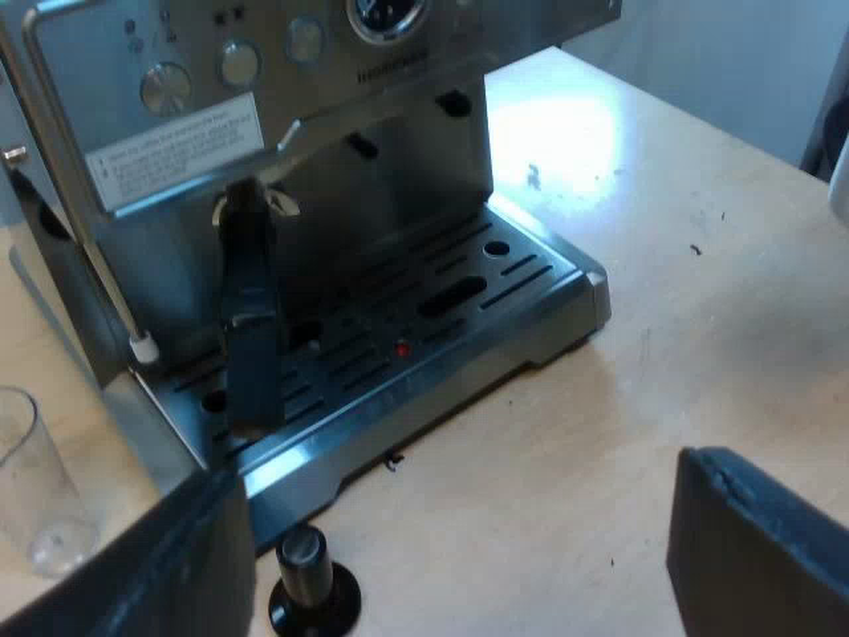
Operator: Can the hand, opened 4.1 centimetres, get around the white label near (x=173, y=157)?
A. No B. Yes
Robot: B. Yes
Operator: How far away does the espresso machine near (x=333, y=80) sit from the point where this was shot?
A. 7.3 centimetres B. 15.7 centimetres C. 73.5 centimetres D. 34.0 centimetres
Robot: D. 34.0 centimetres
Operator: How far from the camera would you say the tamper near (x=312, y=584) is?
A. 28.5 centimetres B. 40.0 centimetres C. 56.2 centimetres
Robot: B. 40.0 centimetres
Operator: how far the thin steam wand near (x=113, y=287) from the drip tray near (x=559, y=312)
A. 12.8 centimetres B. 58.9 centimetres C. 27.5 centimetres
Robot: C. 27.5 centimetres
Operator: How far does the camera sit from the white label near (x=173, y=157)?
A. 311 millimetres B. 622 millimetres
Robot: A. 311 millimetres
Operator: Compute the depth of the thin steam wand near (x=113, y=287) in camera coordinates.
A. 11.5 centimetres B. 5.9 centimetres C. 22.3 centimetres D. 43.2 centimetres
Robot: D. 43.2 centimetres
